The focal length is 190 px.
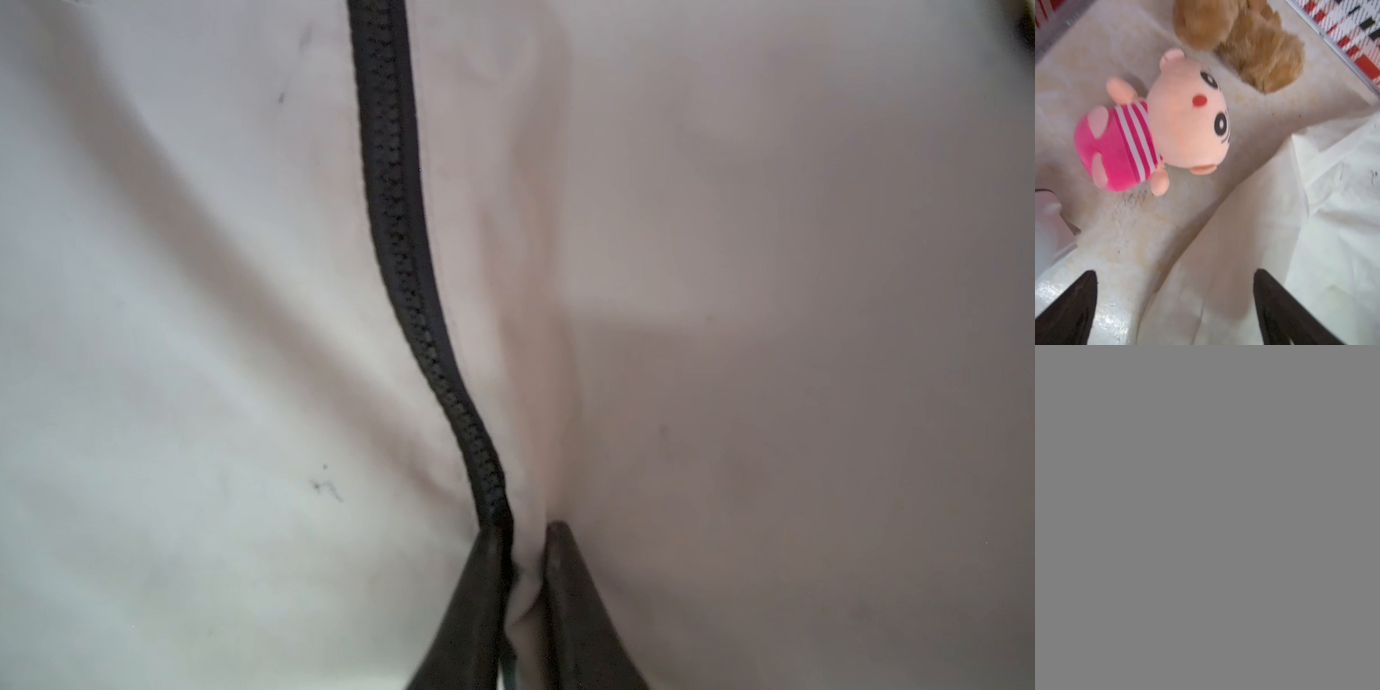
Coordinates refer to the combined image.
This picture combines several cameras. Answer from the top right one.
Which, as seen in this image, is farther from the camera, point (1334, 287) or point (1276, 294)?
point (1334, 287)

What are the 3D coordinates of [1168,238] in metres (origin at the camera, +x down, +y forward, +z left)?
(0.083, 0.254, 0.054)

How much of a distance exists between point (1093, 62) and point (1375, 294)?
57.9 cm

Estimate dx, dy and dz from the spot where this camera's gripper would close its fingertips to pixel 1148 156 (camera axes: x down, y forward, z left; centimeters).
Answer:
(-6.5, 9.8, 4.5)

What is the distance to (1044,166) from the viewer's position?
0.195 m

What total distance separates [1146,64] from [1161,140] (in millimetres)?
140

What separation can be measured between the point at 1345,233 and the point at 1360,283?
89 mm

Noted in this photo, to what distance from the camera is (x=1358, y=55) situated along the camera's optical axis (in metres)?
0.514

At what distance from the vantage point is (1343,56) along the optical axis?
51.3 centimetres

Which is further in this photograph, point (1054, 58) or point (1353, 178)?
point (1353, 178)

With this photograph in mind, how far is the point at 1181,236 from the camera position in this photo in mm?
263

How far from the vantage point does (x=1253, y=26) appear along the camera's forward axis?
242 mm

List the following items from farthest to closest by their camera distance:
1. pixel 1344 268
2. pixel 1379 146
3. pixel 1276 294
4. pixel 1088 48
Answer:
pixel 1379 146
pixel 1344 268
pixel 1088 48
pixel 1276 294

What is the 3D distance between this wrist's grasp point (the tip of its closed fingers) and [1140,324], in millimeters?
193

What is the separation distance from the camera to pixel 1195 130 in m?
0.194

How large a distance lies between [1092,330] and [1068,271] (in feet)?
0.229

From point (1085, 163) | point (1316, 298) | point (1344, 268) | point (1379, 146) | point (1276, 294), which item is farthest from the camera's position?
point (1379, 146)

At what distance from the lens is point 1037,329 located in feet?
0.172

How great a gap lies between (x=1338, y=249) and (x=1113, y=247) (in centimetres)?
36.4

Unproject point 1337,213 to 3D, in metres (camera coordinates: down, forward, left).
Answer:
(0.065, 0.375, -0.215)

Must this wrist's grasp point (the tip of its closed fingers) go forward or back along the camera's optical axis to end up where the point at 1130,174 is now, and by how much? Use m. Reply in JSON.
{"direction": "forward", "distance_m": 0.093}

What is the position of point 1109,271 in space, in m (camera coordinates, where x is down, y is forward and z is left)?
(0.112, 0.217, 0.119)

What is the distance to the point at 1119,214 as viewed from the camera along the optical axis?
0.748 ft

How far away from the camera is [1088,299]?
0.078 meters

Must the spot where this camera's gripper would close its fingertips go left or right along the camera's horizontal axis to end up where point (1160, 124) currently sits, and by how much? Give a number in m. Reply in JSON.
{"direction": "left", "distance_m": 0.031}

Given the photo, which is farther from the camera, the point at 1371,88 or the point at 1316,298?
the point at 1371,88

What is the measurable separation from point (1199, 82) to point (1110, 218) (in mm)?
179
